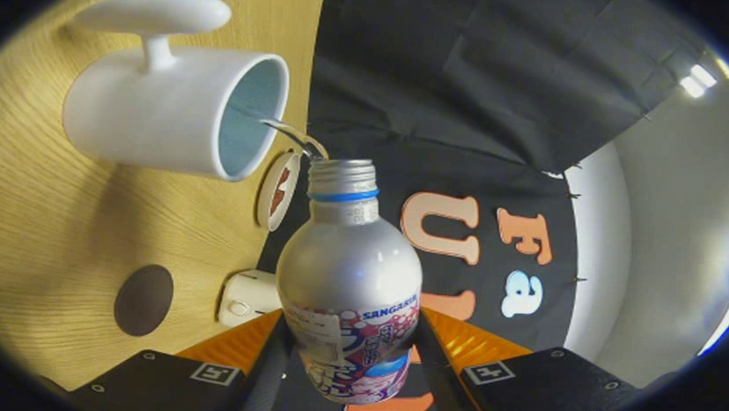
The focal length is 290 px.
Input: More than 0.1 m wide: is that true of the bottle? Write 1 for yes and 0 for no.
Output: 0
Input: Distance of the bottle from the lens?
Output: Approximately 0.10 m
